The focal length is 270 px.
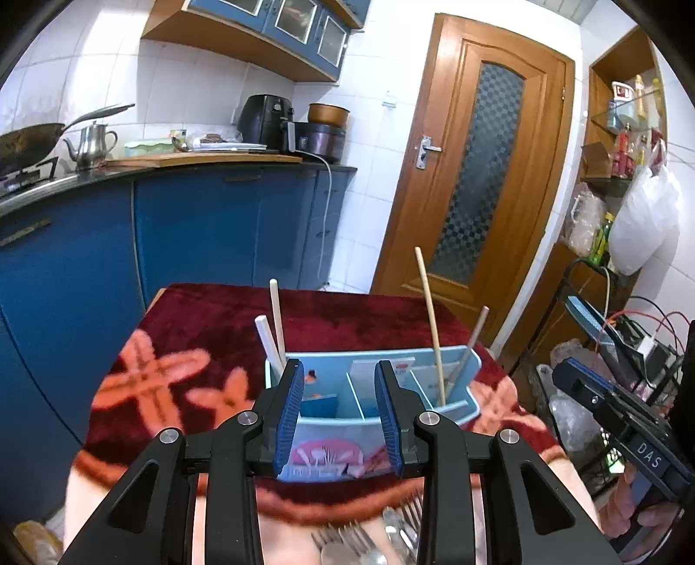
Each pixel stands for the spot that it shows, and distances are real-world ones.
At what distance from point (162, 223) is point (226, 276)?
0.34 m

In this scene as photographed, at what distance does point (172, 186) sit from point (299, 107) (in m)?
1.29

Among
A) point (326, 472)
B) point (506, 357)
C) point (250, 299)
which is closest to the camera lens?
point (326, 472)

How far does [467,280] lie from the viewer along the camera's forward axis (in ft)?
4.66

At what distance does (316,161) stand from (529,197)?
44.00 inches

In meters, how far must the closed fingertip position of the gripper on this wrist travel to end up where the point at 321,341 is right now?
0.25

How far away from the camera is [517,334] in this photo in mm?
1238

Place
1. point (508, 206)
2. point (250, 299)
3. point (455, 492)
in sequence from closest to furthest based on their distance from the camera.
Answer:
point (455, 492) < point (250, 299) < point (508, 206)

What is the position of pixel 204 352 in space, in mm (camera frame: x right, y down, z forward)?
(-173, 69, 301)

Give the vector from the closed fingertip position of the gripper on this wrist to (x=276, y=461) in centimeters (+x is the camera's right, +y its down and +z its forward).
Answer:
(-1.9, 1.2, -6.6)

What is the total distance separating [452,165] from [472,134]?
0.688 ft

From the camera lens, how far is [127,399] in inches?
8.05

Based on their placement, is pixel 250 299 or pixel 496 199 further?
pixel 496 199

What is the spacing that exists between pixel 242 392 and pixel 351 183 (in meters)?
1.45

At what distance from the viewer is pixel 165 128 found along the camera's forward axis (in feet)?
2.50

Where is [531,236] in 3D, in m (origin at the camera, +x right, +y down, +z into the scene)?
(1.031, -0.333, 1.173)

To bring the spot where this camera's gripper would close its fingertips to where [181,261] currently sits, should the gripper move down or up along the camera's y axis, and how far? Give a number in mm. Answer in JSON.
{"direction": "up", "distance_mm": 133}

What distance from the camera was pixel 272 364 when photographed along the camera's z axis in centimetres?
18.4

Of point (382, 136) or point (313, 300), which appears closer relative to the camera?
point (313, 300)

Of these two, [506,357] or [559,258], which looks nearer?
[559,258]

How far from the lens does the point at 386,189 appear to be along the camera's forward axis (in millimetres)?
1423

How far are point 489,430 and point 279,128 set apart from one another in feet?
4.06

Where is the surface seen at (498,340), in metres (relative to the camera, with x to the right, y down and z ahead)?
(0.976, 0.267, 1.463)

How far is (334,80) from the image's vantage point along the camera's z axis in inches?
47.03

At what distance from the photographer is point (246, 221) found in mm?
837

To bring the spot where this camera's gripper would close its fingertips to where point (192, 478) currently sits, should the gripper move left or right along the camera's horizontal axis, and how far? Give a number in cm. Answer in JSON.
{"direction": "left", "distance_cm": 4.7}

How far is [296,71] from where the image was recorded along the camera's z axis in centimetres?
106.8
